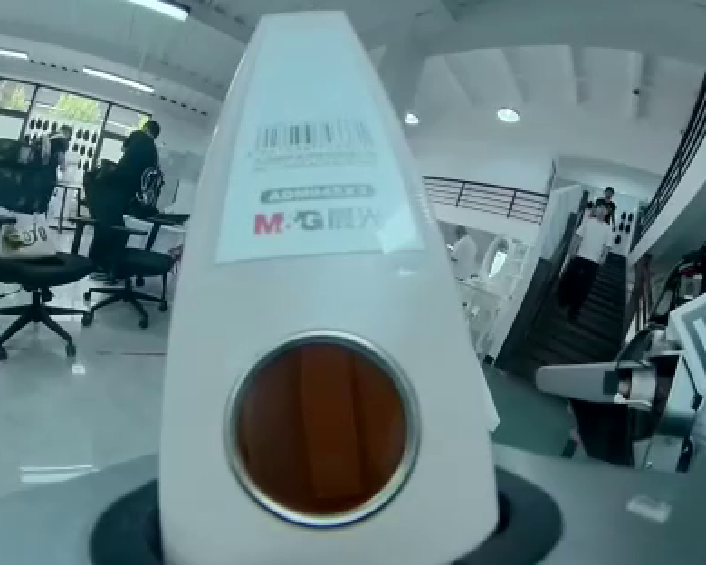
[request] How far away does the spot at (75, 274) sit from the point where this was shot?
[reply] 40.9 in
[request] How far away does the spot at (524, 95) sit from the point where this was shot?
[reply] 240.3 in
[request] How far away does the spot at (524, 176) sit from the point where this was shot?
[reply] 258.3 in
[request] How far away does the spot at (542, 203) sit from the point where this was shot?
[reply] 247.1 in
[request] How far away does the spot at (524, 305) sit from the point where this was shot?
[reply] 108.3 in
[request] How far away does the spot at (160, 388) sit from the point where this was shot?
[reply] 44.5 in
